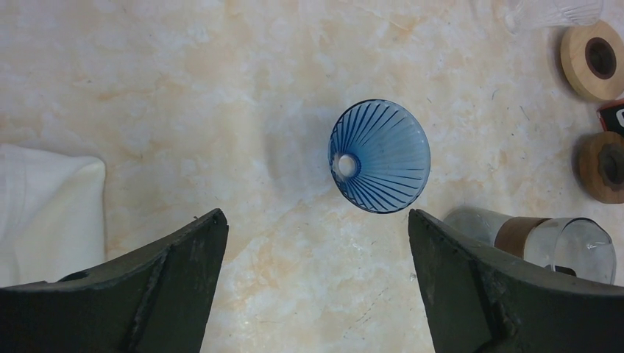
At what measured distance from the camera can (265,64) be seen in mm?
324

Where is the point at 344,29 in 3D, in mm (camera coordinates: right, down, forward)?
(30, -166, 356)

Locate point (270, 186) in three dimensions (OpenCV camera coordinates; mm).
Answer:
(-46, 10, 313)

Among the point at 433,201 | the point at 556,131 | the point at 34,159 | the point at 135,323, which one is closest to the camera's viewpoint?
the point at 135,323

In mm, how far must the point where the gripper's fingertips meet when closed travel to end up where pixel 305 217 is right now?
173

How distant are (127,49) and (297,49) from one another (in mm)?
161

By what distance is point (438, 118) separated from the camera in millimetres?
382

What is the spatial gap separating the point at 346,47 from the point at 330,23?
31 mm

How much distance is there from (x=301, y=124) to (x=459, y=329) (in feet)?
0.856

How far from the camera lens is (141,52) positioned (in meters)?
0.290

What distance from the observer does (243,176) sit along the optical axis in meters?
0.306

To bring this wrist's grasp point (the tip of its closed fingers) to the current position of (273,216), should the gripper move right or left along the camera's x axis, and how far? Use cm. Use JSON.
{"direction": "left", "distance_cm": 4.3}

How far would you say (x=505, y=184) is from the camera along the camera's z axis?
0.403 metres

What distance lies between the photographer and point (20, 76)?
0.260 m

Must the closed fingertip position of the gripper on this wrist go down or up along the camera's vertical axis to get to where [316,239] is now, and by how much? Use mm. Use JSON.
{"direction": "down", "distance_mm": 44}

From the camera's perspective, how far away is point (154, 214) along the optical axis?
0.280 meters

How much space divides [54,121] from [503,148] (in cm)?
48.4

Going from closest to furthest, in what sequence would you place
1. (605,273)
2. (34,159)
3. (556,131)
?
1. (34,159)
2. (605,273)
3. (556,131)

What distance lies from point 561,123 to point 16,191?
1.960 feet

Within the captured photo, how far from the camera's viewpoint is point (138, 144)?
0.281 meters

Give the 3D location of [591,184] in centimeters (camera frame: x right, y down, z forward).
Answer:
(36.3, 1.1, 41.7)

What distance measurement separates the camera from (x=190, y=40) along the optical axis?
30.4 centimetres

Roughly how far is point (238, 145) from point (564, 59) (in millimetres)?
455

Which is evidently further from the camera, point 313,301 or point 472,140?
point 472,140

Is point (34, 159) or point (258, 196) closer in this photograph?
point (34, 159)

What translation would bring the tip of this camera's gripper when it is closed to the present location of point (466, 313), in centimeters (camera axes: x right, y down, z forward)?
(4.3, 2.0, -5.8)

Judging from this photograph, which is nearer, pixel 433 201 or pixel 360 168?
pixel 360 168
